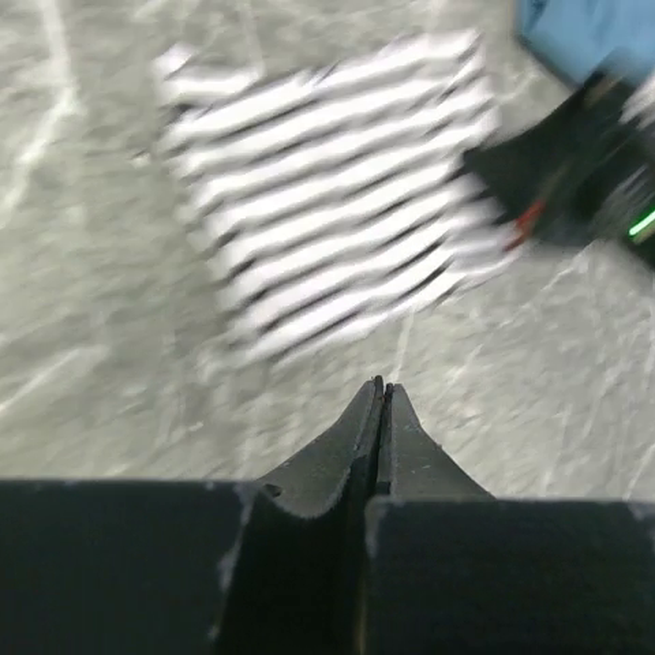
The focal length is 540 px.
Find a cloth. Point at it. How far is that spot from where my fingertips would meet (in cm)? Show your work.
Where the fingertips would meet: at (386, 394), depth ~ 14.9 cm
Cloth: at (335, 217), depth ~ 37.7 cm
Forward = object depth - fingertip depth = 37.7 - 14.9 = 22.8 cm
Right of the fingertips ~ -4.5 cm
Down from the fingertips ~ -9.8 cm
Distance = sqrt(forward**2 + right**2 + down**2) = sqrt(22.8**2 + (-4.5)**2 + (-9.8)**2) = 25.2 cm
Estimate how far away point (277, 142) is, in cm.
34.7
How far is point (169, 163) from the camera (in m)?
0.308
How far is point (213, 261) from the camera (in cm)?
32.7
